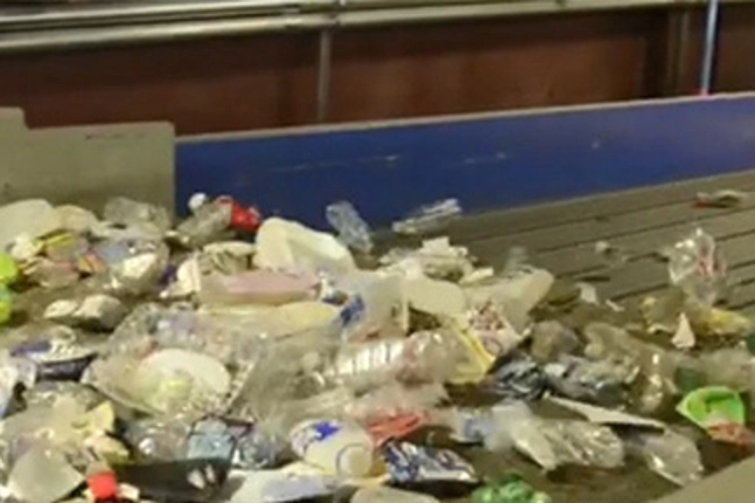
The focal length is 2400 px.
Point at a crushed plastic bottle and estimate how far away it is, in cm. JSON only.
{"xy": [406, 360], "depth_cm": 347.7}
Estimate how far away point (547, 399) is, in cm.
351.5
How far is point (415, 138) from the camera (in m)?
5.065
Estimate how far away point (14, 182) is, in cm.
437.5
